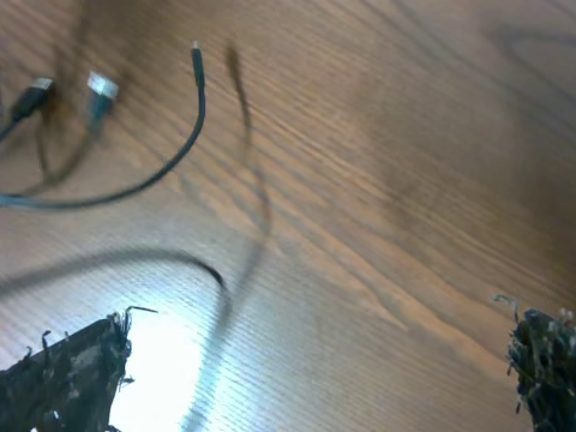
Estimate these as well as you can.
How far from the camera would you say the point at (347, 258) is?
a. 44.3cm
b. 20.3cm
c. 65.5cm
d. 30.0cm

d.

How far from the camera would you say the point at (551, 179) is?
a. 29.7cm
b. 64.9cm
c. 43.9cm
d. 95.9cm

a.

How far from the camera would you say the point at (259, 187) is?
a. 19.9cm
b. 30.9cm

b.

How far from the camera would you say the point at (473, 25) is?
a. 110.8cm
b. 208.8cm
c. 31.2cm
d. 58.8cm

c.

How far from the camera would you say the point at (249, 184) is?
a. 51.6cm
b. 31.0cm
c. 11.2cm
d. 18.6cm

b.

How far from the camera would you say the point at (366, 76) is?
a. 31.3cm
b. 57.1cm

a.

